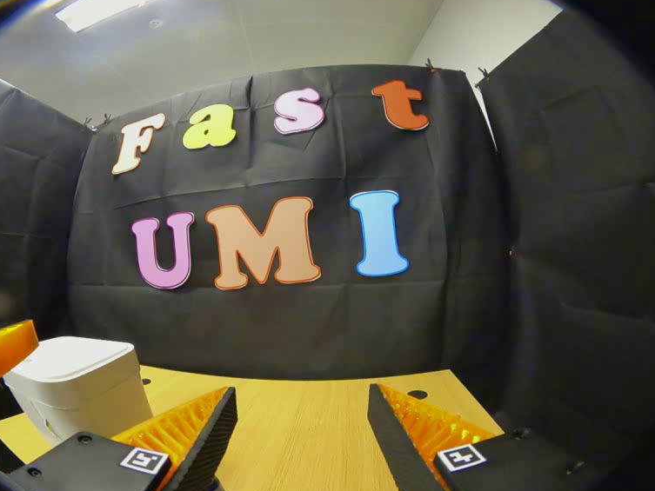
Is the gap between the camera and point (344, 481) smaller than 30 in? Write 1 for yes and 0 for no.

1

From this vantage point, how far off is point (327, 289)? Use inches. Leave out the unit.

34

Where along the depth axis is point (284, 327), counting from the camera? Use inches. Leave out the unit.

33

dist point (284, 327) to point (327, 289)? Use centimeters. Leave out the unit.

19

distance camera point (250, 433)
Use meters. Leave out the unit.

0.46

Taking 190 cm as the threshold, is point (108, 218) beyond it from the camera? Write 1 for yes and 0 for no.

0

